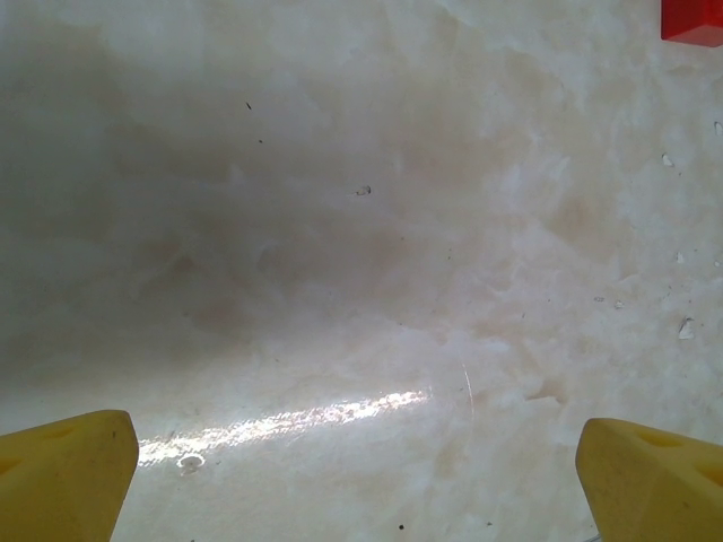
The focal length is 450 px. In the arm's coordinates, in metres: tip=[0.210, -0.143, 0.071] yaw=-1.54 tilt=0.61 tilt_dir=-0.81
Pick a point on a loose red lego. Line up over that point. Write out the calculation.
Loose red lego: at (691, 20)
Spot straight below the gripper: (273, 368)
Gap right in the image ≈ 0.199 m
Gap up in the image ≈ 0.148 m
Image right, in the arm's axes = (cos(yaw), sin(yaw)) = (cos(-1.54), sin(-1.54)) = (0.031, -1.000)
Image up, in the arm's axes = (-sin(yaw), cos(yaw)) = (1.000, 0.031)
Move = gap right · image right + gap up · image up = 0.199 · (0.031, -1.000) + 0.148 · (1.000, 0.031) = (0.154, -0.194) m
Target = tip + move = (0.210, -0.143) + (0.154, -0.194) = (0.364, -0.337) m
Distance to move = √(0.154² + (-0.194)²) = 0.248 m
Lined up before the move (within 0.02 m)? 0.248 ≥ 0.02, so no
